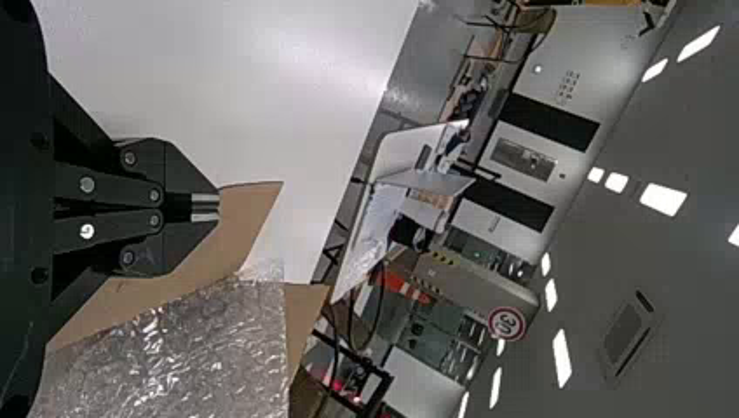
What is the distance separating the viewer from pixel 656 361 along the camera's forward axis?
3.073 metres

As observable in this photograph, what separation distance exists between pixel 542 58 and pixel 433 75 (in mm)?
7344

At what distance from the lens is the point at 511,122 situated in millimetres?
10050

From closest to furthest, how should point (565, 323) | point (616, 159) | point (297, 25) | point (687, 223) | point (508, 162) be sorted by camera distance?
point (297, 25) → point (687, 223) → point (565, 323) → point (616, 159) → point (508, 162)

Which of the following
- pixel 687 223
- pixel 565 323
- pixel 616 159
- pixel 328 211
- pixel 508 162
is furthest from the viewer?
pixel 508 162

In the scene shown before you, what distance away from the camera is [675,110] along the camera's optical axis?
5566mm

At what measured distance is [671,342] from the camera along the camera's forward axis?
3.000 meters

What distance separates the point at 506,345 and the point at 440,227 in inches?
338.40

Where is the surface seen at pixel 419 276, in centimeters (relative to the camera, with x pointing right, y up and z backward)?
(112.7, -157.3, -865.6)

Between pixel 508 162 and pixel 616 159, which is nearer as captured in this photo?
pixel 616 159

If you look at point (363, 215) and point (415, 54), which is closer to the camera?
point (363, 215)

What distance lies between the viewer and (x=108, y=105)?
0.241 metres

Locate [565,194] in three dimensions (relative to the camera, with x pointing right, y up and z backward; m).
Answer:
(5.081, 0.350, -9.754)

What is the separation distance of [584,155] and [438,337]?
6.596 m

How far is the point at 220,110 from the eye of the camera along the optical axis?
12.76 inches

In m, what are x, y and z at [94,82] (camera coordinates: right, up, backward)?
(-0.168, 0.076, -0.228)

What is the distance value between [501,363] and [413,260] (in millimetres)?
3110

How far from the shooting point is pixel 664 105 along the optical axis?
20.110ft

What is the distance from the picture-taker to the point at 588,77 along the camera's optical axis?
359.62 inches

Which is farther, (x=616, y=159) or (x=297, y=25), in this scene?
(x=616, y=159)

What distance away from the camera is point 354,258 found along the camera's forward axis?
123.1 centimetres

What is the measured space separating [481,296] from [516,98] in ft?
17.467

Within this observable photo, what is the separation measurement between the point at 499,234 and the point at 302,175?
35.326 feet
